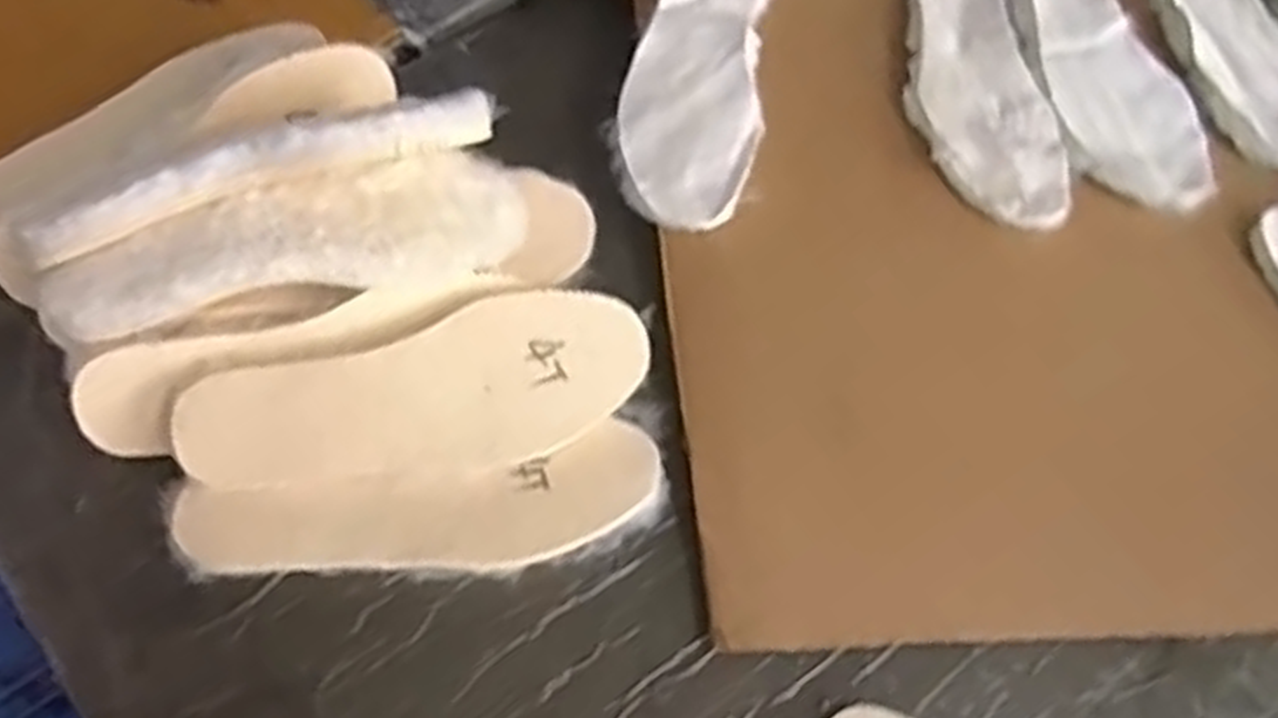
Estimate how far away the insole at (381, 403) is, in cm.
59.9
